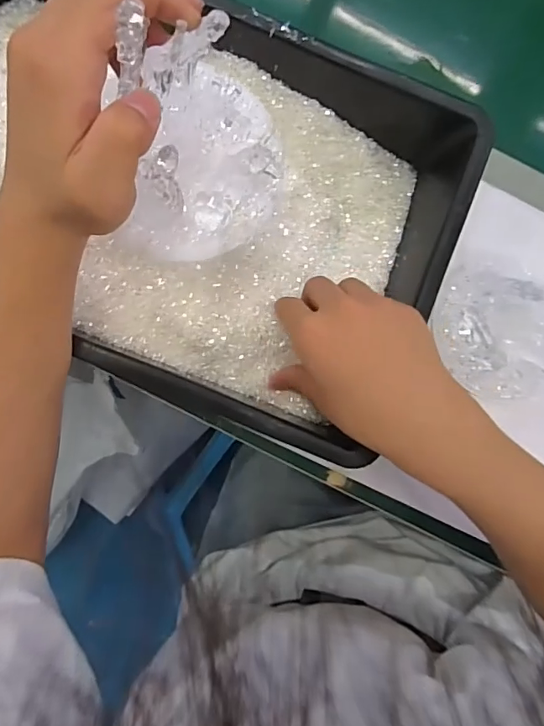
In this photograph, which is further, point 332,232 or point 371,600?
point 371,600

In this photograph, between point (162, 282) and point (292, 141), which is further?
point (292, 141)

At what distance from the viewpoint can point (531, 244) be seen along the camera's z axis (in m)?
0.449

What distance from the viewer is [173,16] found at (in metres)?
0.193

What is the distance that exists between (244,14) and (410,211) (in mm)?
206

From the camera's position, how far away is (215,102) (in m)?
0.282

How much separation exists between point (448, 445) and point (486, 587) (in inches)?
11.63

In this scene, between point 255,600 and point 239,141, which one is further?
point 255,600

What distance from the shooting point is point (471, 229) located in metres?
0.440

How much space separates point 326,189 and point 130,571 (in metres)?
1.071

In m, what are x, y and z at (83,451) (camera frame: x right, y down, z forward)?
(-0.295, 0.131, 0.750)

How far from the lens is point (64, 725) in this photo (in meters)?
0.307

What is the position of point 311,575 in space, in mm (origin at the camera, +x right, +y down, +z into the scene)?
(35, 201, 512)

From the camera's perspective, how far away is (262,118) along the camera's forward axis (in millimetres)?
296

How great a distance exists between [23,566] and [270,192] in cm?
28.8

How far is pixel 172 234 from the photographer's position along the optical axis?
0.925 feet

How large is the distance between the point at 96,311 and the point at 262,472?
0.322 metres

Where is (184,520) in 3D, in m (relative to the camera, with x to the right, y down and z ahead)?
(-0.167, 0.281, 0.929)

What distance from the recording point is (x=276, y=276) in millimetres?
398

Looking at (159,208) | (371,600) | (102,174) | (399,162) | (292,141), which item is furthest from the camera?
(371,600)

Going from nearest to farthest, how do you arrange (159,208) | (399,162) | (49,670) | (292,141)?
(159,208) → (49,670) → (292,141) → (399,162)

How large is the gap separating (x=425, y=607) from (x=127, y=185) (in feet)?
1.526

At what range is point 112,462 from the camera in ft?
3.253
